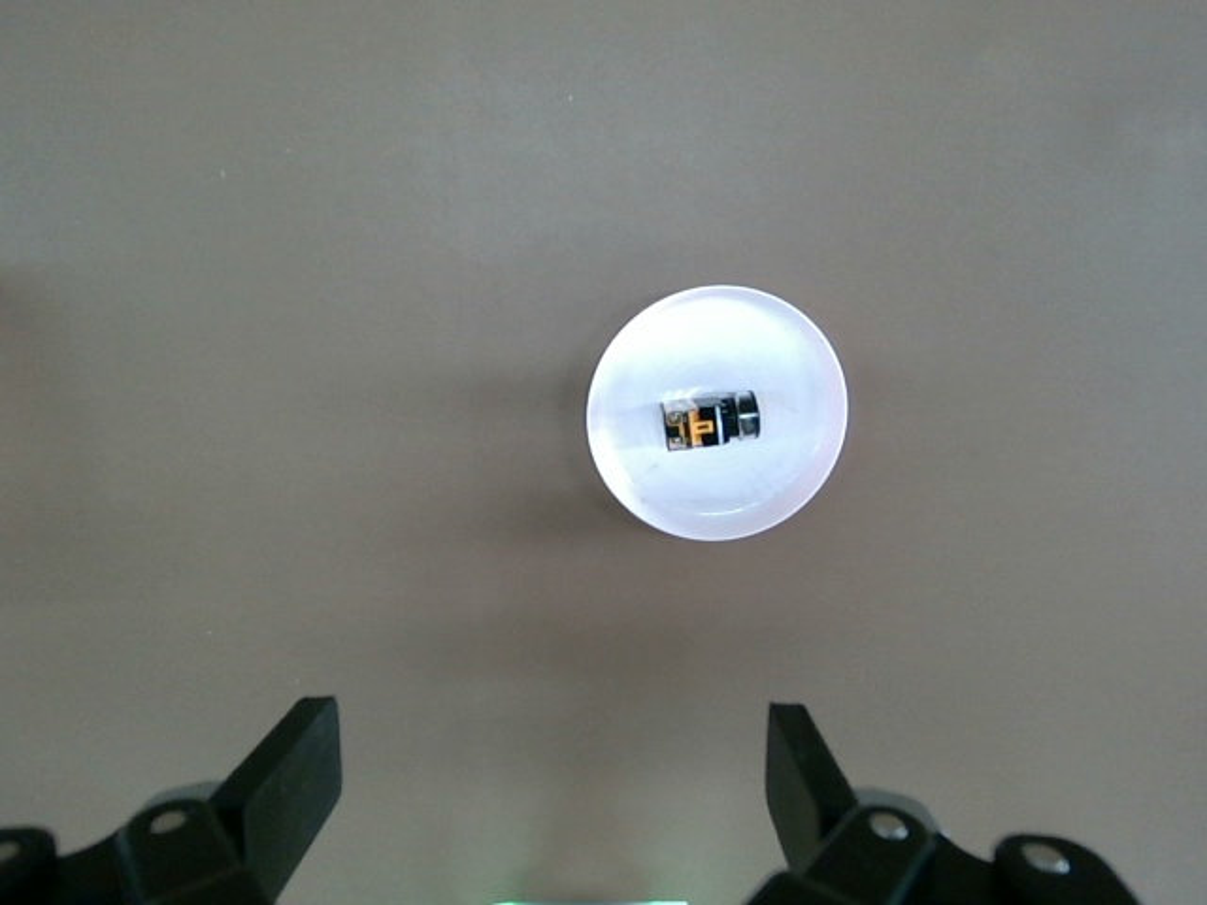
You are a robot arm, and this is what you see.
How wide must the gripper open to fit around the white plate at x=706, y=340? -> About 185mm.
